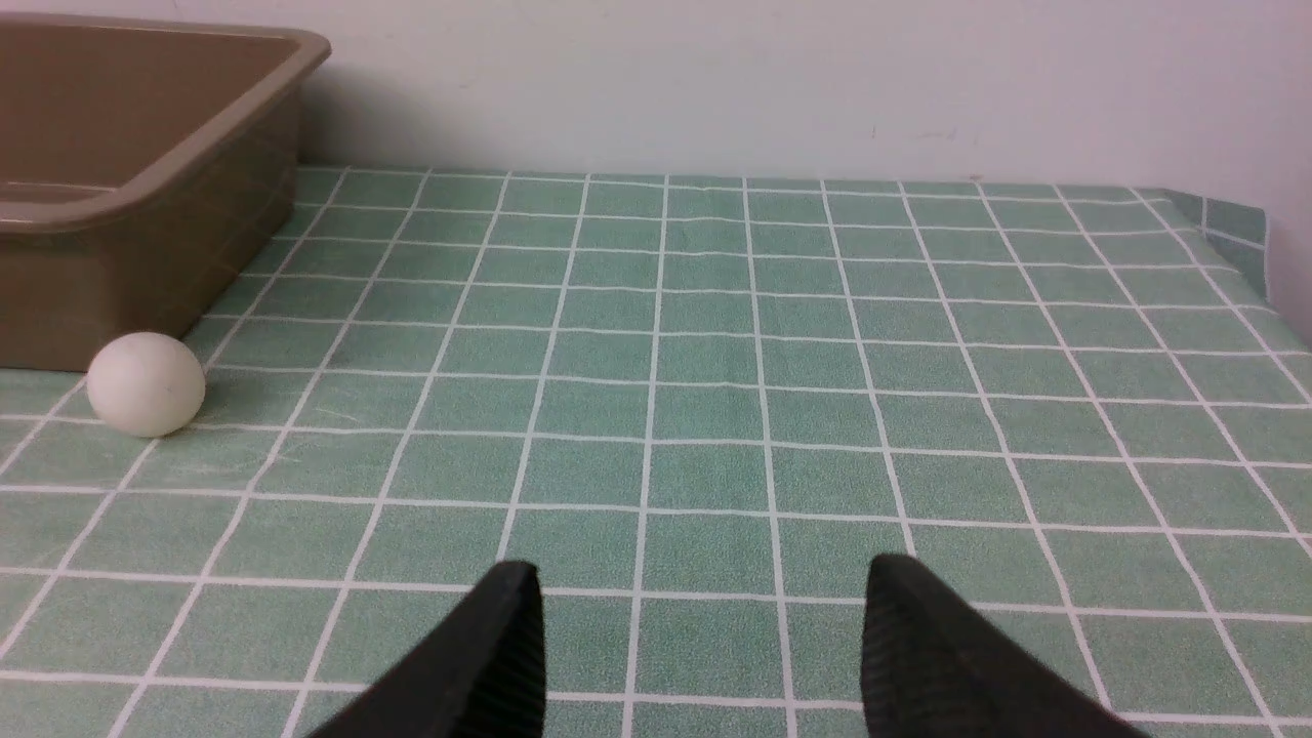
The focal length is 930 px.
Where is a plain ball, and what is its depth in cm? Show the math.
Location: (144, 375)
Edge pixels: (145, 332), (145, 437)
Size in pixels = 437 − 332 = 105 px
Physical size ≈ 4.0 cm
Distance = focal length × physical size / size in pixels = 930 × 4.0 / 105 = 35.4 cm
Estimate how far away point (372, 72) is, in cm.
54.4
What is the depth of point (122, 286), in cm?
36.5
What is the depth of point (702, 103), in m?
0.553
